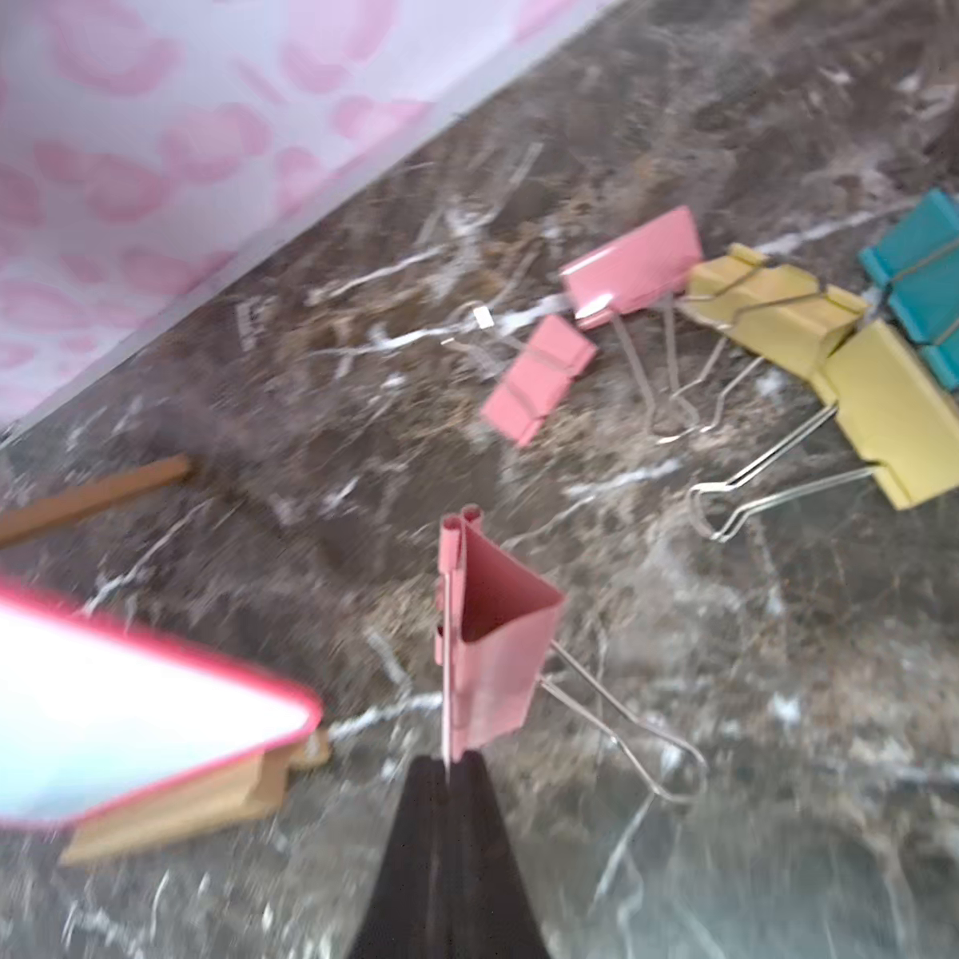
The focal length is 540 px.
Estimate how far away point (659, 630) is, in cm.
20.8
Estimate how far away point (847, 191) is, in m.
0.190
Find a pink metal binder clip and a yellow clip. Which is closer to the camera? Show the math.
Pink metal binder clip: pixel (551, 361), depth ≈ 23.1 cm
Yellow clip: pixel (781, 311), depth ≈ 17.6 cm
Depths: 17.6 < 23.1
Closer: yellow clip
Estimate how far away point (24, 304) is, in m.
0.463
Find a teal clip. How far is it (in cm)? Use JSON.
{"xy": [957, 297], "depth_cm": 16.0}
